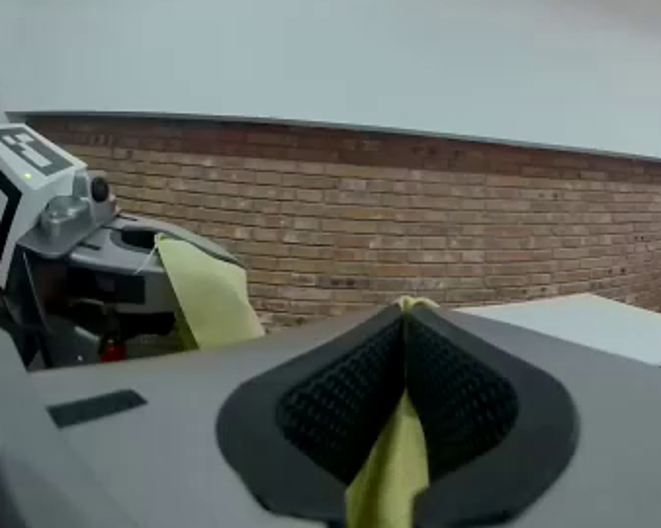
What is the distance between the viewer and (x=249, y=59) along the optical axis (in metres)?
1.009

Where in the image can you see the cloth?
(390,497)

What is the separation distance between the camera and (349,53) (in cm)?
96.6

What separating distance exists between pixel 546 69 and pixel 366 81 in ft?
2.819

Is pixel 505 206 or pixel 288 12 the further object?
pixel 505 206

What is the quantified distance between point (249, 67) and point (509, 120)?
1.107 m

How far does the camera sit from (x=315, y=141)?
117.5cm

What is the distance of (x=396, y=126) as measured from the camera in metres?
1.010

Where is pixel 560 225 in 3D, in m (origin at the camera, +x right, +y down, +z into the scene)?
(1.096, -0.118, 1.159)

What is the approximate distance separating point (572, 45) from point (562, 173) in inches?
26.44

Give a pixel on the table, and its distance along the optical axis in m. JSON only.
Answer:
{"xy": [607, 331], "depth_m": 0.705}

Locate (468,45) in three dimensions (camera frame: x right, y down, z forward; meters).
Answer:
(0.547, -0.893, 0.904)

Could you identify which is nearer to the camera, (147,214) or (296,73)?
(296,73)

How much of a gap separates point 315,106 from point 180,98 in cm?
56.9

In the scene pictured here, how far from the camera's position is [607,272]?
46.66 inches

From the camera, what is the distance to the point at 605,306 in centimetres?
88.1

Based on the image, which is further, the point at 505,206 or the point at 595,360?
the point at 505,206

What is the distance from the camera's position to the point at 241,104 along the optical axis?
1.051m

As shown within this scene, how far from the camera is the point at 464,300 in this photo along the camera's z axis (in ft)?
4.138
